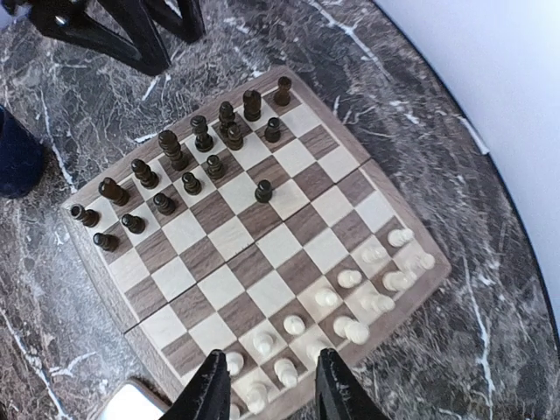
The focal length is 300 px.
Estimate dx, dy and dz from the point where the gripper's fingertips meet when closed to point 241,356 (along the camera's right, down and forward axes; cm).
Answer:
(-2.5, 6.8, 13.4)

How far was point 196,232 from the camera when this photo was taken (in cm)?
25.6

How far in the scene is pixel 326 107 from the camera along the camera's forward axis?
0.30m

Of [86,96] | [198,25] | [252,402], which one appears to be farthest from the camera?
[86,96]

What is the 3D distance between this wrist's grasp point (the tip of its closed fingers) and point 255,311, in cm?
15.3

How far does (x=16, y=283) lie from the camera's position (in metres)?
0.25

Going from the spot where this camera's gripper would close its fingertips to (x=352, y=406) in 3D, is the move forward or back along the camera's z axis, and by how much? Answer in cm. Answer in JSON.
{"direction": "back", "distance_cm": 3.3}

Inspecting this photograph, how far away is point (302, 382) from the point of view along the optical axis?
229 mm

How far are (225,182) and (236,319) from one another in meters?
0.12

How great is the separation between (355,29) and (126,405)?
0.55m

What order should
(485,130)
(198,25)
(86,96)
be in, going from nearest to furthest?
(198,25) < (86,96) < (485,130)

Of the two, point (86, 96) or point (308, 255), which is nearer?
point (308, 255)

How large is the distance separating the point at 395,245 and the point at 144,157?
25.2 centimetres

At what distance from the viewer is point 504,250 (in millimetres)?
303

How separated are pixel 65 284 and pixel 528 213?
59.0 cm

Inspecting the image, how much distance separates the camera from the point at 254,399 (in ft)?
0.72

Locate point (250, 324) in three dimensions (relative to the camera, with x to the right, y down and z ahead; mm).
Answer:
(-18, 95, 239)

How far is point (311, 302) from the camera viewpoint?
0.25 m

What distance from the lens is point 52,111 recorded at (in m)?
0.30

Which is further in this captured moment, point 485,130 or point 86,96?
point 485,130

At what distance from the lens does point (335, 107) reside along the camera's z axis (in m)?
0.33

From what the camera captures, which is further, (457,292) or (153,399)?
(457,292)

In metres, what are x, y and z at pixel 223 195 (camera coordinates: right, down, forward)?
(-0.043, -0.014, 0.266)

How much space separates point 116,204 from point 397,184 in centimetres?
28.9

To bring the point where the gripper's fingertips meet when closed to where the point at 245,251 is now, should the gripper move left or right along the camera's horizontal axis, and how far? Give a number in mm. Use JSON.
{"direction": "left", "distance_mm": 23}

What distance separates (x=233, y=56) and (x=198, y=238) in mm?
233

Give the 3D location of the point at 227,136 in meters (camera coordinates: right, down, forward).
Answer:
(-0.043, -0.071, 0.277)
